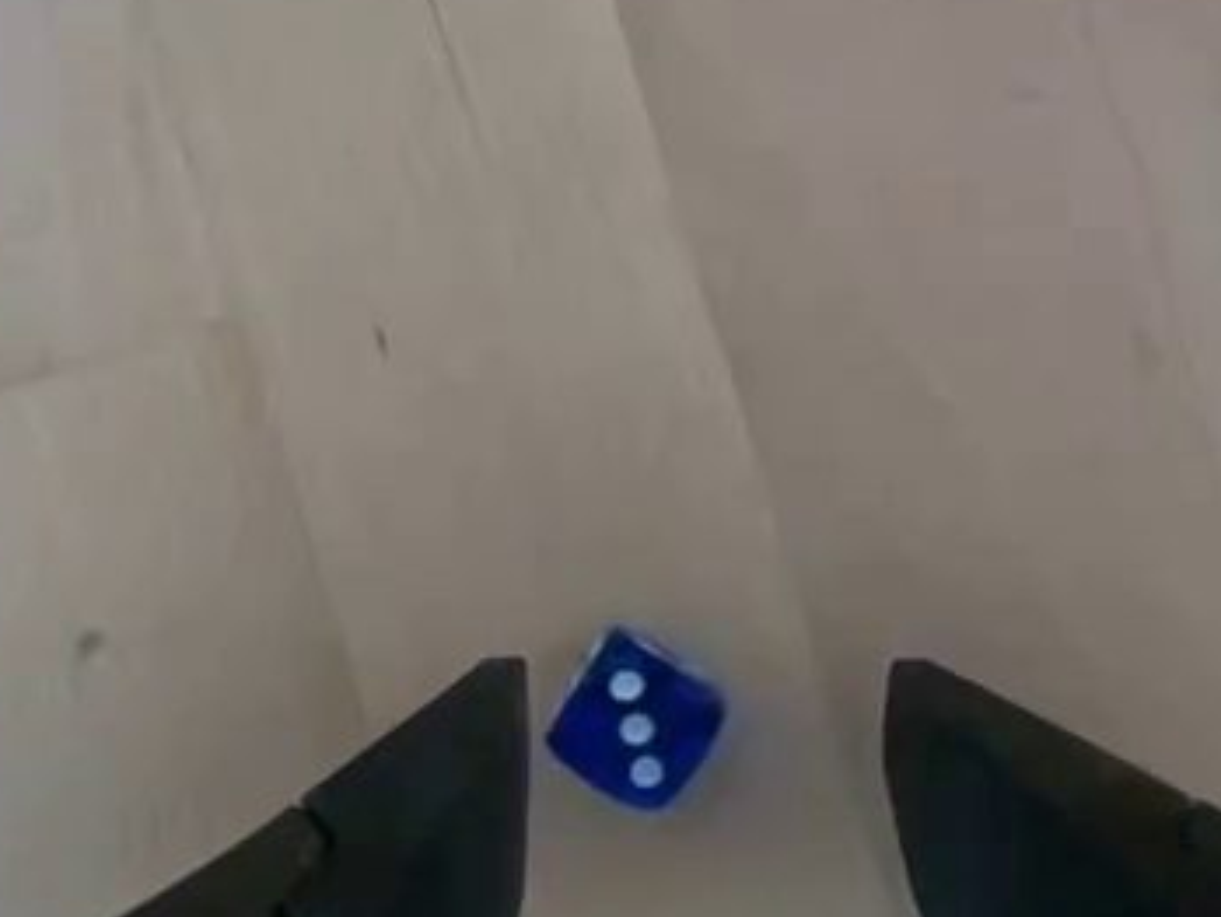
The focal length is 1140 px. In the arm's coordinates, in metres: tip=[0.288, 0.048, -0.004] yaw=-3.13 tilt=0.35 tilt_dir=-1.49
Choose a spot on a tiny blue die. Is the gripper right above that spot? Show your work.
Tiny blue die: pixel (634, 722)
Where the gripper would land: (724, 715)
Error right in the image ≈ -0.008 m
Error up in the image ≈ -0.001 m
Image right, in the arm's axes = (cos(yaw), sin(yaw)) = (cos(-3.13), sin(-3.13)) = (-1.000, -0.012)
Image up, in the arm's axes = (-sin(yaw), cos(yaw)) = (0.012, -1.000)
Move = error right · image right + error up · image up = -0.008 · (-1.000, -0.012) + (-0.001) · (0.012, -1.000) = (0.008, 0.001) m
New position = tip + move = (0.288, 0.048) + (0.008, 0.001) = (0.296, 0.049) m
Length of the move = √(0.008² + 0.001²) = 0.008 m
Lined up (within 0.02 m)? 0.008 < 0.02, so yes
